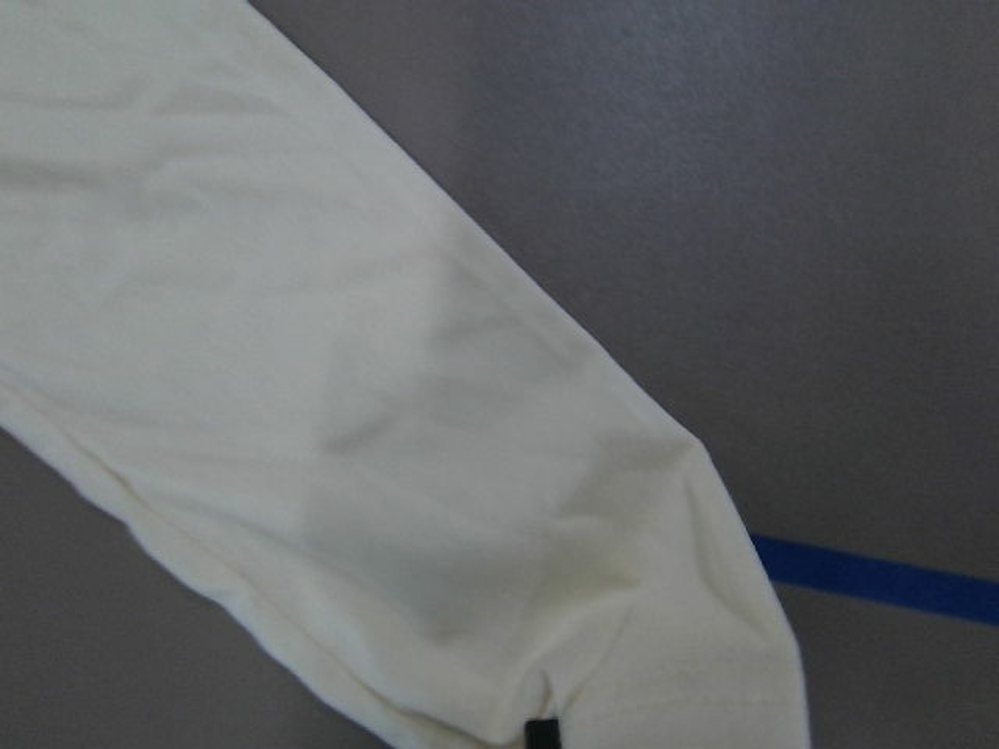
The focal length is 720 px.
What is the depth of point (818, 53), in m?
0.174
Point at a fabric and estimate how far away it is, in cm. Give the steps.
Pixel: (272, 351)
Edges: (192, 586), (511, 262)
Span in the image = √((511 - 192)² + (586 - 262)²) = 455 px
Physical span ≈ 11.2 cm
Depth = focal length · physical span / span in the image = 720 · 11.2 / 455 = 17.7 cm
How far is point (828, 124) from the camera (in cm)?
17.4
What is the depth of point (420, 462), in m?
0.176
